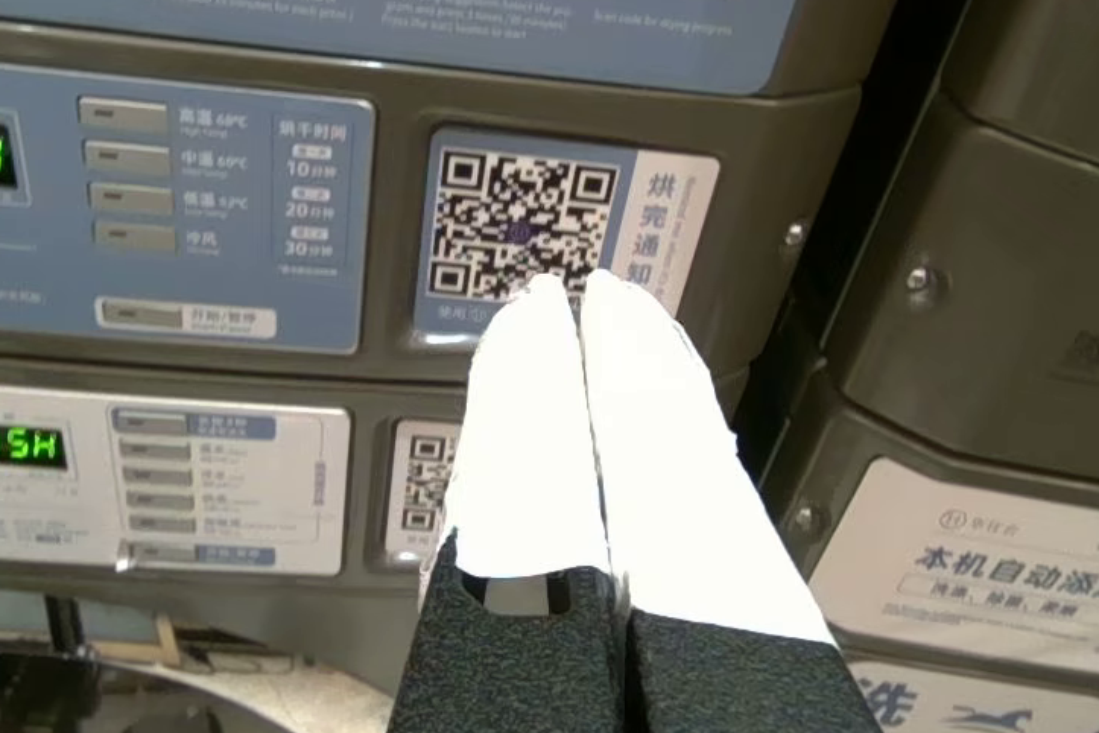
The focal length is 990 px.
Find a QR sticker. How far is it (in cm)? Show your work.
Pixel: (522, 228)
Edges: (422, 235), (691, 266)
Size in the image = √((691 − 422)² + (266 − 235)²) = 271 px
True size ≈ 10.0 cm
Depth = focal length × true size ÷ size in the image = 990 × 10.0 ÷ 271 = 36.5 cm
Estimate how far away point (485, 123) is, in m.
0.323
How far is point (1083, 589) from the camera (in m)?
0.452
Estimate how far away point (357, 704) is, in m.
0.553
